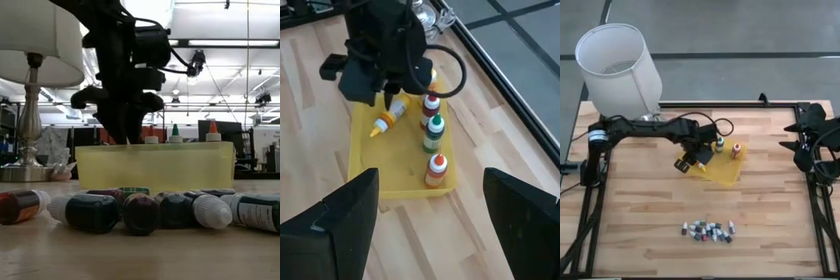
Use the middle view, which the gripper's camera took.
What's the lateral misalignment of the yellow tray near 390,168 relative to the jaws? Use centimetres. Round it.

5 centimeters left, approximately.

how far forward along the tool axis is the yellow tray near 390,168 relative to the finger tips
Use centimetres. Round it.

Roughly 35 centimeters.

